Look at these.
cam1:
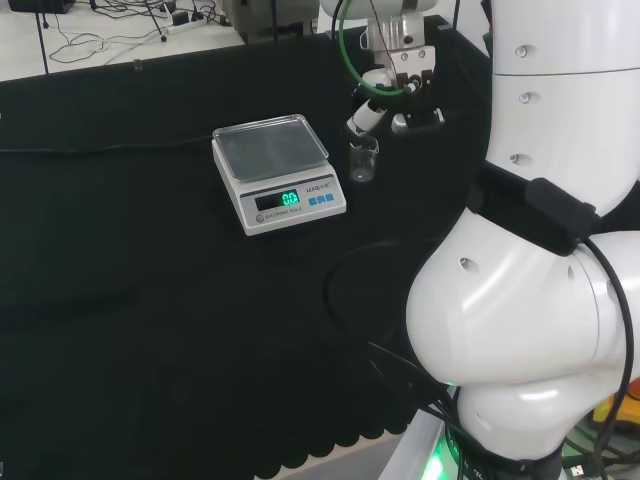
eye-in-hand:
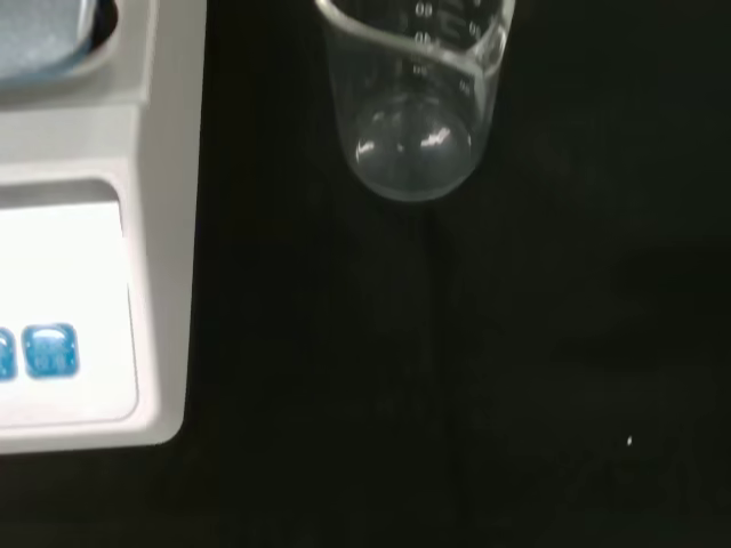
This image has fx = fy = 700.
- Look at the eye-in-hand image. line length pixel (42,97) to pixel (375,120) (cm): 9.2
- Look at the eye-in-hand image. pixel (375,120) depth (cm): 21.5
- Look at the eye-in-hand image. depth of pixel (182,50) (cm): 22.1
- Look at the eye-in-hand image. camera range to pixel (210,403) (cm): 20.7
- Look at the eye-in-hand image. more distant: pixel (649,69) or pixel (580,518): pixel (649,69)
